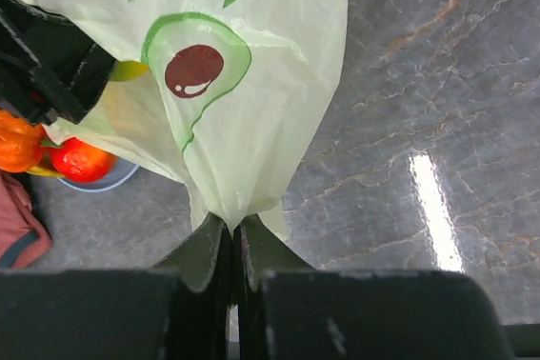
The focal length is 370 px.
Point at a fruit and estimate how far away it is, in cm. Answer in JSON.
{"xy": [82, 162], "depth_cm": 41.9}
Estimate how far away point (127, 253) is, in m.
0.483
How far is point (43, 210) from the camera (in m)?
0.537
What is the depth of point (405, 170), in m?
0.357
